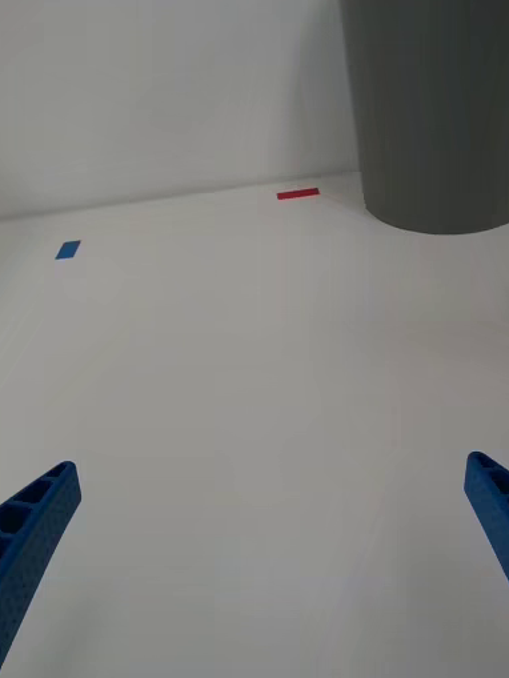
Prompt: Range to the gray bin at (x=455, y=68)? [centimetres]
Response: The gray bin at (x=455, y=68) sits about 36.2 centimetres away.

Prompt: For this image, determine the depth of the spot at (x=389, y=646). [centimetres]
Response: Around 19.7 centimetres.

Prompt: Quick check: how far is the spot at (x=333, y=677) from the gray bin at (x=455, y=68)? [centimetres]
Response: Somewhere around 37.8 centimetres.

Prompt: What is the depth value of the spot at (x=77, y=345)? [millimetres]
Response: It's about 396 millimetres away.

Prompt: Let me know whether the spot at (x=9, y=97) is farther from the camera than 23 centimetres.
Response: Yep

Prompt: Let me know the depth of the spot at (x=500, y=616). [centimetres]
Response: That's 19.9 centimetres.

